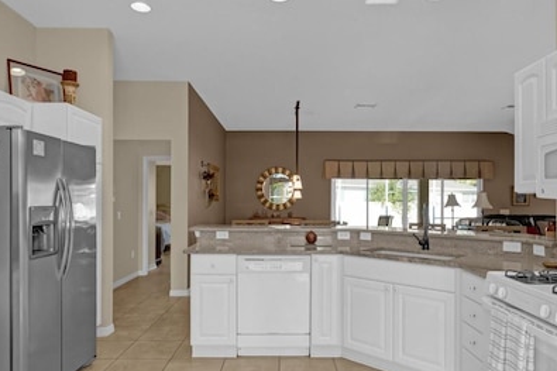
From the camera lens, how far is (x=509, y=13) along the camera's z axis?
3647 millimetres

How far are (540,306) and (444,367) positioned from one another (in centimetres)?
123

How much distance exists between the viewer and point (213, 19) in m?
3.73

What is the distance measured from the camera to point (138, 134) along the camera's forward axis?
216 inches

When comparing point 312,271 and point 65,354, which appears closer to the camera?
point 65,354

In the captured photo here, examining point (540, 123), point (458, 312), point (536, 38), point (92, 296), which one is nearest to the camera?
point (540, 123)

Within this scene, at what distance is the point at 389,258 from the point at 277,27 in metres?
2.29

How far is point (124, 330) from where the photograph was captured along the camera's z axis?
4.10 meters

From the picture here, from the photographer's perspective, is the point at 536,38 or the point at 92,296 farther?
the point at 536,38

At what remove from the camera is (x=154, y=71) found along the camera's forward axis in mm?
5067

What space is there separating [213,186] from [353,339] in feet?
14.0

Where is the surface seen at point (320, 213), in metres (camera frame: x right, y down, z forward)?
(0.89, 0.61, 8.73)

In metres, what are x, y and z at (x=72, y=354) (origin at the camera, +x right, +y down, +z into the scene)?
(-1.45, 1.20, 2.93)

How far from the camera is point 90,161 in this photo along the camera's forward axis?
322 centimetres

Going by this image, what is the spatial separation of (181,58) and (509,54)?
3.53 metres

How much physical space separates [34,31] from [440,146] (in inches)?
291

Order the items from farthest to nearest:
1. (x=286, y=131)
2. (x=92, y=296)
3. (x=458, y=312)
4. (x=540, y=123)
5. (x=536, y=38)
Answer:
(x=286, y=131), (x=536, y=38), (x=92, y=296), (x=458, y=312), (x=540, y=123)

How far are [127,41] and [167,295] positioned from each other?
324 centimetres

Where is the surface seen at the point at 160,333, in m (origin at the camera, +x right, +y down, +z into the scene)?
(-1.15, 1.45, 4.02)

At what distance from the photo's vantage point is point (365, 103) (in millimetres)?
6586

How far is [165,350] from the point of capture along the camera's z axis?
357 cm

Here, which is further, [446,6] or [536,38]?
[536,38]

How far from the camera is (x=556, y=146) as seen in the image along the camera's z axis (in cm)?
209
